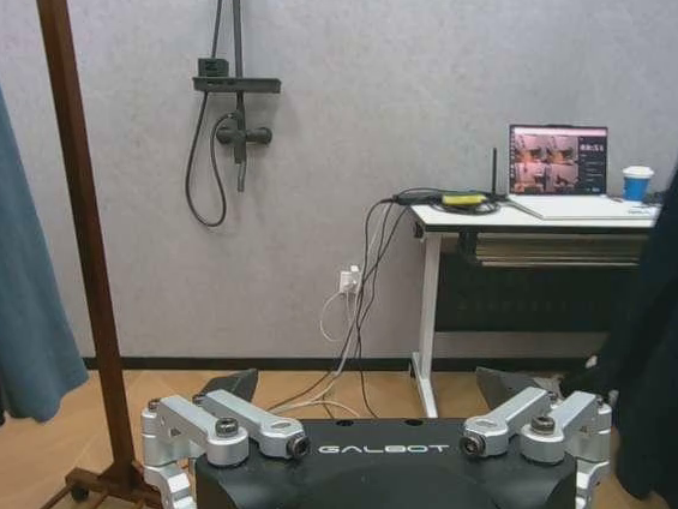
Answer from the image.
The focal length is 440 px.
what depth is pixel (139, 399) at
It's roughly 1.54 m from the lens.
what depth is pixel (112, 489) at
It's roughly 1.06 m from the lens.
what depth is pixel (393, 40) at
It's roughly 1.43 m from the lens.
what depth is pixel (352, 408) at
It's roughly 1.53 m from the lens.
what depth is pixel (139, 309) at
It's roughly 1.67 m from the lens.
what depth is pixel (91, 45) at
It's roughly 1.38 m from the lens.
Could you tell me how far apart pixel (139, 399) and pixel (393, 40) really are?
Looks like 1.52 m.
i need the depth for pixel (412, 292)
Around 1.68 m.
